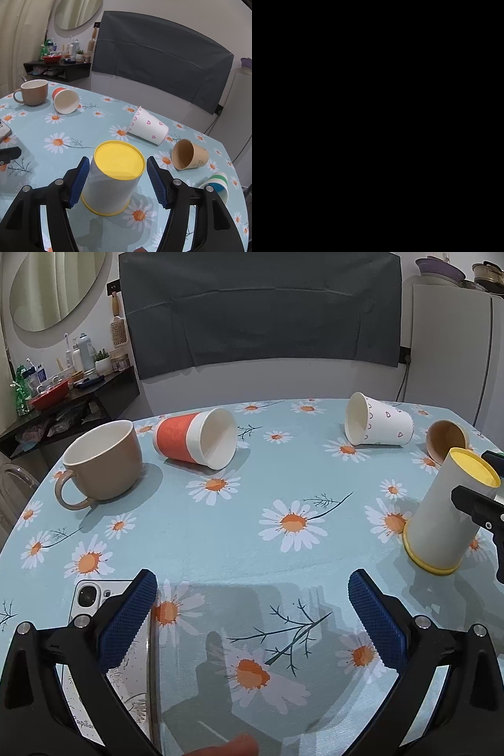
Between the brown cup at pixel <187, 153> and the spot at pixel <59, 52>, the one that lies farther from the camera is the spot at pixel <59, 52>.
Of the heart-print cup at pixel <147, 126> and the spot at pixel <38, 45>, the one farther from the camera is the spot at pixel <38, 45>.
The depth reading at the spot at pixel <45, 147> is 19.4 centimeters.
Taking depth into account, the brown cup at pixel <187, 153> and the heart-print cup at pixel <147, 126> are 12.5 centimeters apart.
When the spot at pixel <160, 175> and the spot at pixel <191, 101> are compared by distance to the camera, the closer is the spot at pixel <160, 175>.
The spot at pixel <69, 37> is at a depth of 81.4 centimeters.
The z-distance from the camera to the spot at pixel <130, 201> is 16.0 centimeters.
